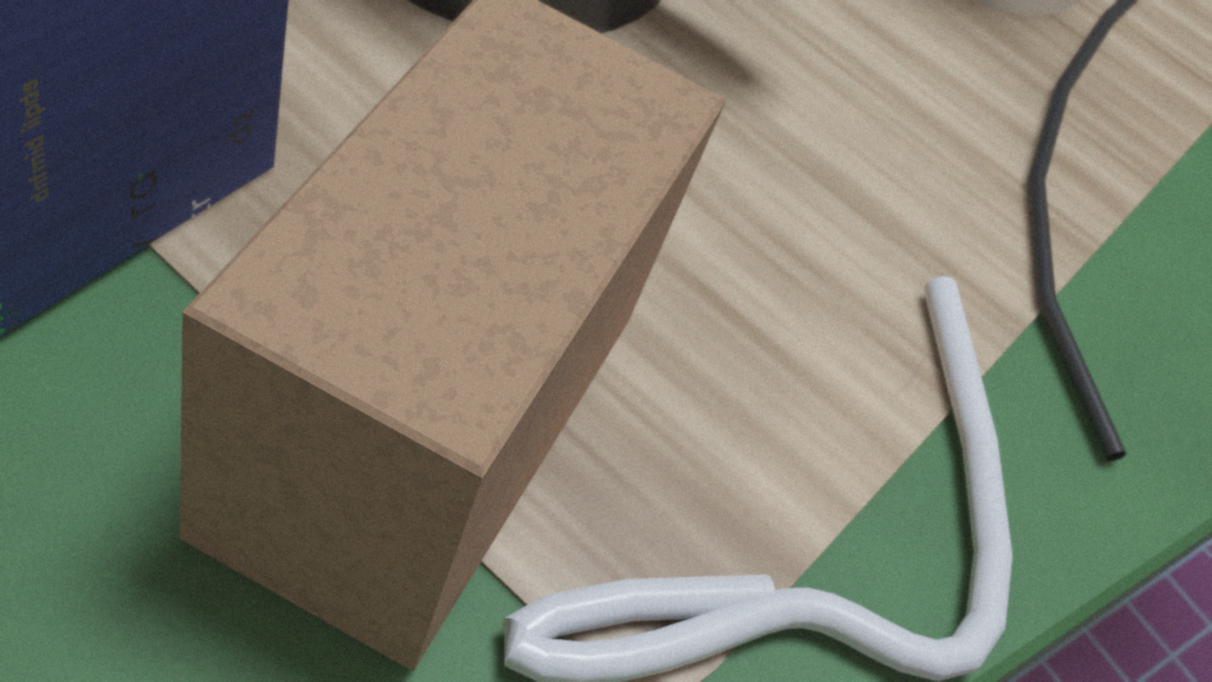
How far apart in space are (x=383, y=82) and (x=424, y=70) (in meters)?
0.080

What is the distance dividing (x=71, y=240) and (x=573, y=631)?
0.318 ft

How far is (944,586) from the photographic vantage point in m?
0.230

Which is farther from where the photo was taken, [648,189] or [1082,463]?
[1082,463]

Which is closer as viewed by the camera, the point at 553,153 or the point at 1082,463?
the point at 553,153

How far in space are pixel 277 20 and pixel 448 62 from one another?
41mm

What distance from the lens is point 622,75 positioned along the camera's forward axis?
197 millimetres

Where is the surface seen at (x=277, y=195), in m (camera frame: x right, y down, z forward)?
(-0.058, -0.026, 0.241)

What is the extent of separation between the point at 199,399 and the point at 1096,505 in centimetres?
16.2

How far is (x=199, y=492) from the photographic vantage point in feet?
0.608

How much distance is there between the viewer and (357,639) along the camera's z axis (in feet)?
0.643

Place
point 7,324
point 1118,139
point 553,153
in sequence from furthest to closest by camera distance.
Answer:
point 1118,139 > point 7,324 > point 553,153

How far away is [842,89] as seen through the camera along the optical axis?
0.979 feet

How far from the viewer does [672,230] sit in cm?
26.0

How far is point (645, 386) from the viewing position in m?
0.237

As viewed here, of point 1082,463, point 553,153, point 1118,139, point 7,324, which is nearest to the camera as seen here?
point 553,153

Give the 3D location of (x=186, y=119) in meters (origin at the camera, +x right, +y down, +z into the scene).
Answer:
(-0.065, -0.034, 0.213)

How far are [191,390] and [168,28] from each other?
0.059 meters

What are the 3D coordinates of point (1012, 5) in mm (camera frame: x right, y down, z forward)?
(98, -81, 330)

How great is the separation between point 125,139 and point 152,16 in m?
0.022

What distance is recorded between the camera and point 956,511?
0.240m

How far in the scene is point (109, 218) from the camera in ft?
0.700

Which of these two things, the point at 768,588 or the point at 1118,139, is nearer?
the point at 768,588
